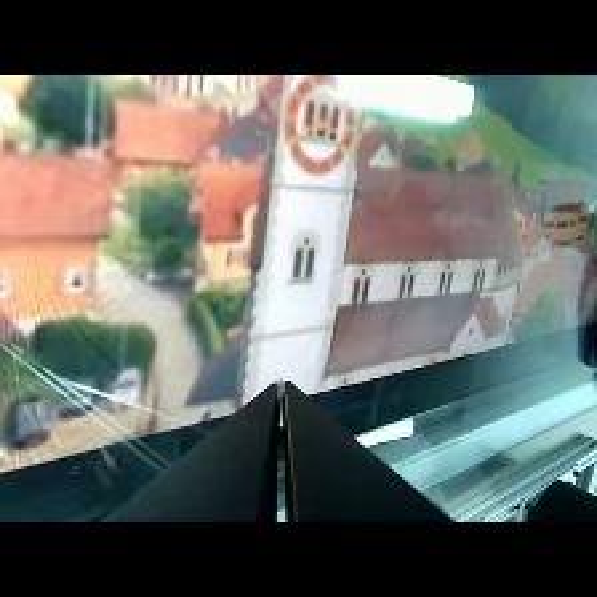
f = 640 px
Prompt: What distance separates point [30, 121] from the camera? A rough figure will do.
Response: 24 cm

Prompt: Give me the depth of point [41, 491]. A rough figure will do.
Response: 30 cm

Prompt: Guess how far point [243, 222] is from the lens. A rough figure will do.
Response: 33 cm

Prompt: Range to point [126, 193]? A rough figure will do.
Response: 28 cm

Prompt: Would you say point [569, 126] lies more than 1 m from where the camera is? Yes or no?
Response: No

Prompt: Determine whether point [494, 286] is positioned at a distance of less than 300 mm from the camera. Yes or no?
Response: No

